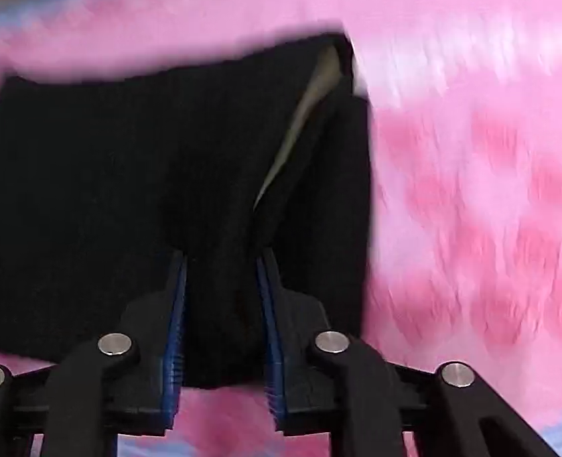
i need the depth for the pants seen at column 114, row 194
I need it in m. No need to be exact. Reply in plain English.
The pants seen at column 114, row 194 is at a depth of 0.22 m.
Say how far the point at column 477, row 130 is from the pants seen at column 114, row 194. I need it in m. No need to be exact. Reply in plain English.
The estimated distance from the pants seen at column 114, row 194 to the point at column 477, row 130 is 0.20 m.
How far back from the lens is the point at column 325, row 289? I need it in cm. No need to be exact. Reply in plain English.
The point at column 325, row 289 has a depth from the camera of 16 cm.
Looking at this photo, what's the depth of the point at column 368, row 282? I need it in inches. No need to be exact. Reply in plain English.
Relative to the camera, the point at column 368, row 282 sits at a depth of 7 in.
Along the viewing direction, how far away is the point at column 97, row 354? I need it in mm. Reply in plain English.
The depth of the point at column 97, row 354 is 74 mm.
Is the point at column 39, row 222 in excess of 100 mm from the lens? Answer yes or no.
Yes.
